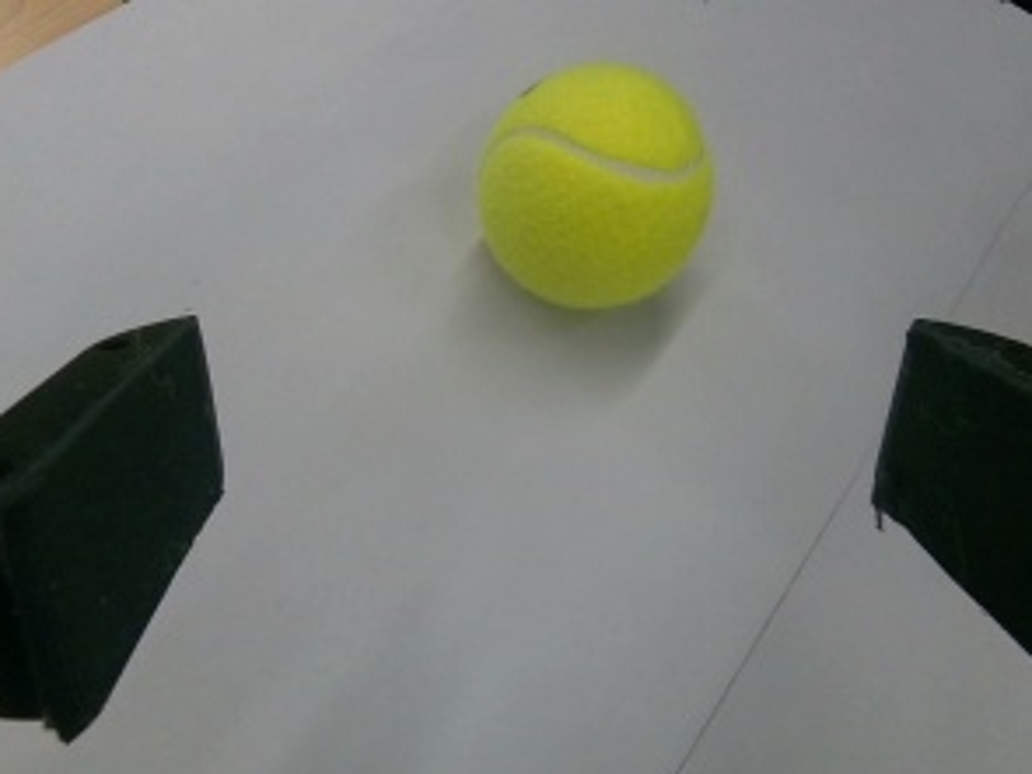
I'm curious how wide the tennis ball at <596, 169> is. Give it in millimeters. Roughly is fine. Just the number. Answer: 61
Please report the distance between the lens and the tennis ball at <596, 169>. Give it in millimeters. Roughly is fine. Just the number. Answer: 188
